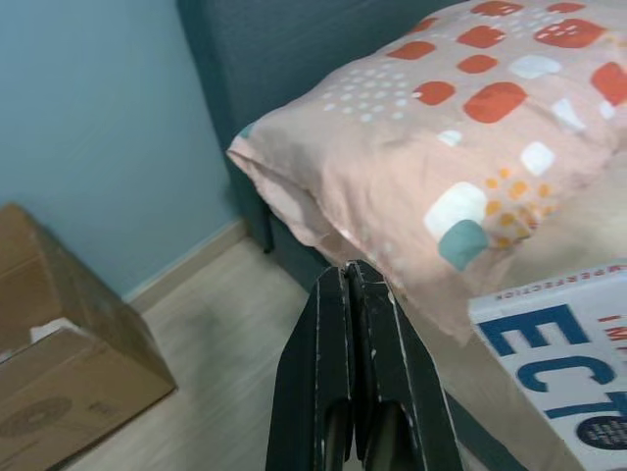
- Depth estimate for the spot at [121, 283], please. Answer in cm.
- 81.3 cm
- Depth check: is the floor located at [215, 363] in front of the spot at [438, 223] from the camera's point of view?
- No
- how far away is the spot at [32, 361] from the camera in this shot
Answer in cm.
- 46.9 cm
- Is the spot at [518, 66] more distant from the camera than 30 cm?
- Yes
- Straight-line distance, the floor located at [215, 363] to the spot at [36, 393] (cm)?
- 35.6 cm
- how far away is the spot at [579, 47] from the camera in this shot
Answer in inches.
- 19.8 in
